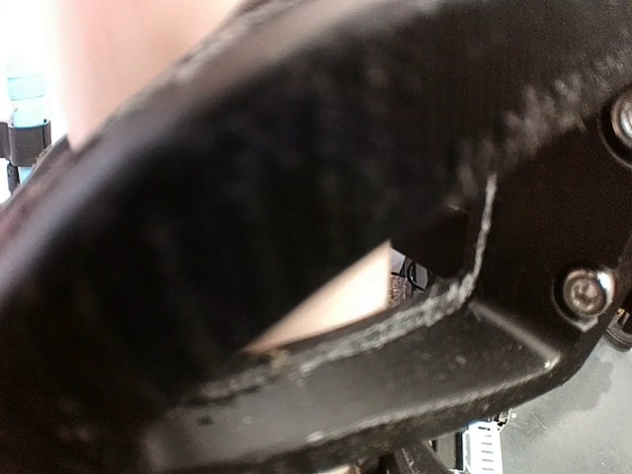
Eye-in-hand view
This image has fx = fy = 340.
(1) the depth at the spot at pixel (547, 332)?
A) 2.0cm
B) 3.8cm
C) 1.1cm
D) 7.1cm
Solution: B)
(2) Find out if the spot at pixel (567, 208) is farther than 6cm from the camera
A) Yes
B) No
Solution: B)
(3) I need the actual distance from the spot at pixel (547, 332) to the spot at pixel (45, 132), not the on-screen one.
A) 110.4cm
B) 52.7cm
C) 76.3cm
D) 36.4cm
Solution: D)
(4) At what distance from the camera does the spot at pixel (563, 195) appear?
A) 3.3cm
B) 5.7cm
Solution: A)
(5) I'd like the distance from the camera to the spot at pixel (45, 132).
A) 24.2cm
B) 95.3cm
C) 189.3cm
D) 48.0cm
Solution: A)
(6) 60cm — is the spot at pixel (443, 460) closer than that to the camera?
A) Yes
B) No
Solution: A)
